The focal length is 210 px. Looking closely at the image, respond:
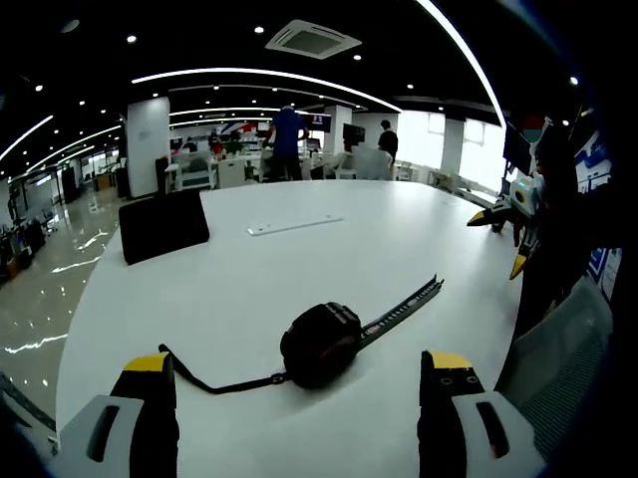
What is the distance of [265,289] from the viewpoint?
35.0 cm

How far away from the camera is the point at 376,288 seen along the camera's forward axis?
1.205 ft

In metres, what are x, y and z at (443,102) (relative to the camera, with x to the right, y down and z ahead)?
(3.374, -3.770, 3.395)

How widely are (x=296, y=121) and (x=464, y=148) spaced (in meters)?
4.41

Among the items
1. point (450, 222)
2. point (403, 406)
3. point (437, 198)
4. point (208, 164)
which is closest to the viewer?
point (403, 406)

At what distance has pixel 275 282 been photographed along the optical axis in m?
0.37

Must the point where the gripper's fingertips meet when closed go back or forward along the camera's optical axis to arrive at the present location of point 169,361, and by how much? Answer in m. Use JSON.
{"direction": "back", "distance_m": 0.035}

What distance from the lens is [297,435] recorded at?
0.15 metres

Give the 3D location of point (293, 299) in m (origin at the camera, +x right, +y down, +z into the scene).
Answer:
(-0.022, 0.073, 0.333)

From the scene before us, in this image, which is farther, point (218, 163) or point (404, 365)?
point (218, 163)

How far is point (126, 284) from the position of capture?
31.2 cm

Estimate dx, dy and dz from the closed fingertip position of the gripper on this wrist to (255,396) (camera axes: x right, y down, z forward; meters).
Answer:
(-0.060, 0.098, 0.073)

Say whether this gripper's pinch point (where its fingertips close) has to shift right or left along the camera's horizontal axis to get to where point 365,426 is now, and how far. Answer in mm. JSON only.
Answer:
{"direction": "right", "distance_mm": 57}

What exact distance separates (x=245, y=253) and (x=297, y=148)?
2.81 m

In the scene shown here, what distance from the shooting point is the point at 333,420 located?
169 millimetres

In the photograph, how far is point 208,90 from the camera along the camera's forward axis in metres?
3.82

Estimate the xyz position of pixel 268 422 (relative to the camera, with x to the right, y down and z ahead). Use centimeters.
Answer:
(-3.9, 17.2, 16.3)

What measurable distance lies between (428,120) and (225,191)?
20.325 ft

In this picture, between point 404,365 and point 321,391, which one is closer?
point 321,391

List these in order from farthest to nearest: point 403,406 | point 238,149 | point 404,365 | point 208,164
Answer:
1. point 238,149
2. point 208,164
3. point 404,365
4. point 403,406

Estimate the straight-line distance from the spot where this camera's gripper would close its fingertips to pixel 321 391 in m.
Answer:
0.13

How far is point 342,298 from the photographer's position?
0.34 meters

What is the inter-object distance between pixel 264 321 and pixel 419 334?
0.23 meters

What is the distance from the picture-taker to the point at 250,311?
0.30 m

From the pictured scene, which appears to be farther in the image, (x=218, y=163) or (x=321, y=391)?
(x=218, y=163)

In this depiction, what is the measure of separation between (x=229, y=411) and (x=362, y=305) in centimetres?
25.0

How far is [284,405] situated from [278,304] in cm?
16.3
